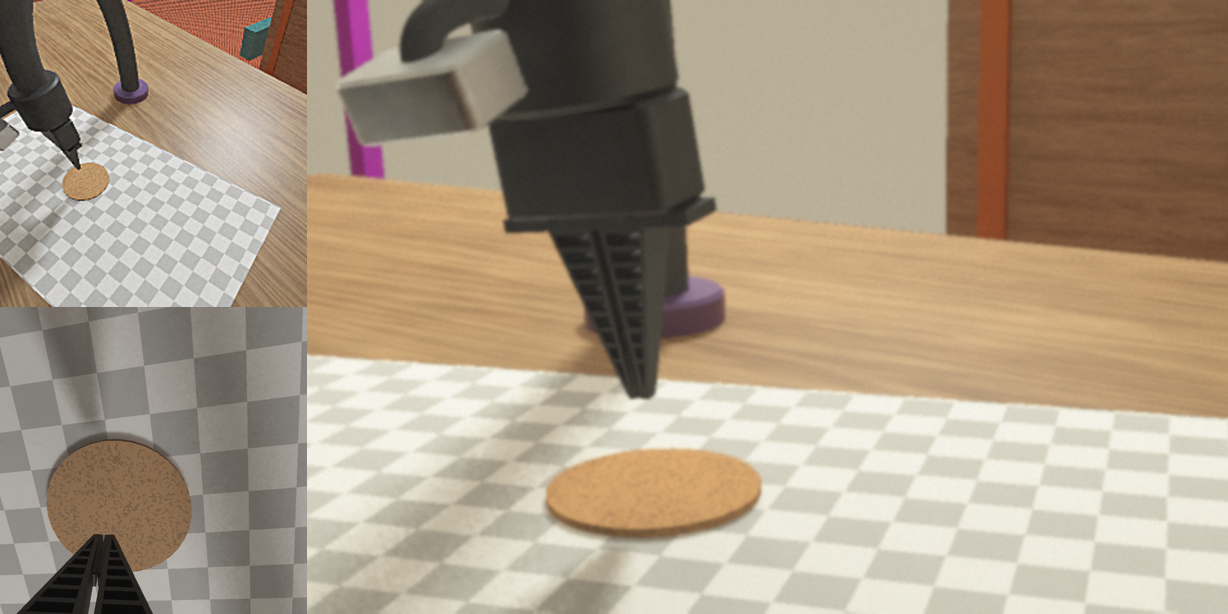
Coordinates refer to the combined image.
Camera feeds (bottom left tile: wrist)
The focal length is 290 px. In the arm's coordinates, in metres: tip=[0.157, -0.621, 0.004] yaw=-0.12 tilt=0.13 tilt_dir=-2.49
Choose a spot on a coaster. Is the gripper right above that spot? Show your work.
Coaster: at (121, 500)
Spot straight below the gripper: (116, 502)
Error right in the image ≈ 0.003 m
Error up in the image ≈ 0.000 m
Image right, in the arm's axes = (cos(yaw), sin(yaw)) = (cos(-0.12), sin(-0.12)) = (0.993, -0.120)
Image up, in the arm's axes = (-sin(yaw), cos(yaw)) = (0.120, 0.993)
Move = error right × image right + error up × image up = 0.003 × (0.993, -0.120) + 0.000 × (0.120, 0.993) = (0.003, 0.000) m
Goal = tip + move = (0.157, -0.621) + (0.003, 0.000) = (0.160, -0.621) m
Length of the move = √(0.003² + 0.000²) = 0.003 m
Lined up (within 0.02 m)? 0.003 < 0.02, so yes
